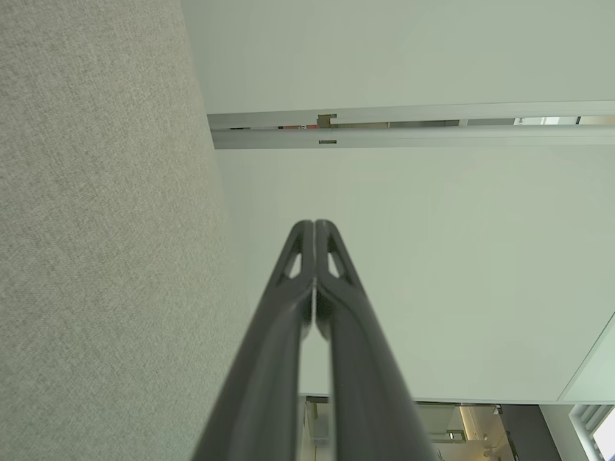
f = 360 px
(1) Tell me the distance between the surface at (373, 17) and the surface at (113, 51). Tell me briefly.
Solution: Looks like 471 mm.
(2) Between the surface at (373, 17) and the surface at (113, 51), what's closest to the camera? Tell me briefly.
Solution: The surface at (113, 51), I think.
(3) What's the depth to the surface at (411, 127)? Tell me briefly.
Solution: Approximately 674 mm.
(4) the depth at the surface at (346, 217)? Tell me briefly.
Solution: Somewhere near 792 mm.
(5) Camera-to-surface at (255, 128) range? Tell me briefly.
Solution: About 690 mm.
(6) Give the 3D distance separating the surface at (346, 217) and the surface at (29, 449). Tell me briefly.
Solution: About 679 mm apart.
(7) Can you tell how far the surface at (29, 449) is from the camera? Tell me briefly.
Solution: Roughly 163 mm from the viewpoint.
(8) So how far away from us is the surface at (460, 294) in this picture? Tell me briefly.
Solution: Somewhere near 882 mm.
